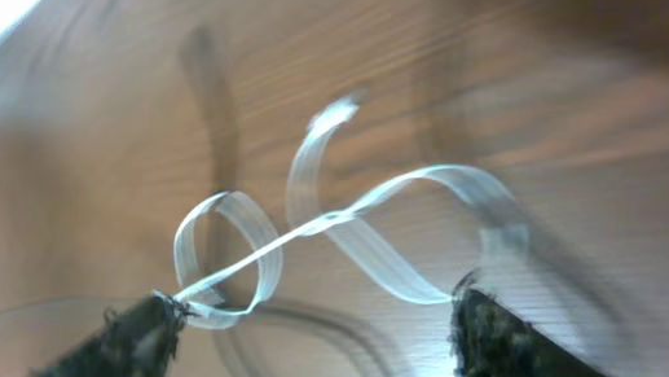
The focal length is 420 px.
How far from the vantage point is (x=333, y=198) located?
0.942 ft

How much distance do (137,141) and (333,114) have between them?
23.3 cm

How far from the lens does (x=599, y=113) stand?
0.679 feet

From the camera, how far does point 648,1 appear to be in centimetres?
19.7

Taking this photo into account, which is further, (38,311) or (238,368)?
(38,311)

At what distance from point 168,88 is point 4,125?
0.413m

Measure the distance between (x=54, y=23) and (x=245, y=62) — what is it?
35.6cm

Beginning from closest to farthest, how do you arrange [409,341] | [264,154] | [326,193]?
[409,341]
[326,193]
[264,154]

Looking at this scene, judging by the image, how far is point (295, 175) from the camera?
0.304 meters

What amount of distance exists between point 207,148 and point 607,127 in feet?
0.920

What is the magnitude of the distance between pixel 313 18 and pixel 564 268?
0.219 metres

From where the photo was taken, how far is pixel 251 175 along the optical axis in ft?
1.072

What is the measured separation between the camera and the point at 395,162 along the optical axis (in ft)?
0.862

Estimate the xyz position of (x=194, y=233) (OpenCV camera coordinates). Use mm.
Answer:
(-124, 40, 364)

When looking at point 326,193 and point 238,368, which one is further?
point 238,368

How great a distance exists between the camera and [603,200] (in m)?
0.207

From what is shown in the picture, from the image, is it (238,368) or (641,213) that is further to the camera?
(238,368)

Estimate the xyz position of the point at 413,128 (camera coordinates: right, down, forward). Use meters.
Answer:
(0.047, -0.036, 0.256)

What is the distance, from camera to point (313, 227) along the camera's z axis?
0.296 meters

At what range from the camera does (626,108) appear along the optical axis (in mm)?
201

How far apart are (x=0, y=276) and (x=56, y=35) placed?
38.7 centimetres

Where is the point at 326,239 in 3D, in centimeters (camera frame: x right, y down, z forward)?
(-0.6, 3.5, 29.0)

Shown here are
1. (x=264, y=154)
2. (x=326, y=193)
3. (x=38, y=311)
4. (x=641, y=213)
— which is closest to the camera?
(x=641, y=213)
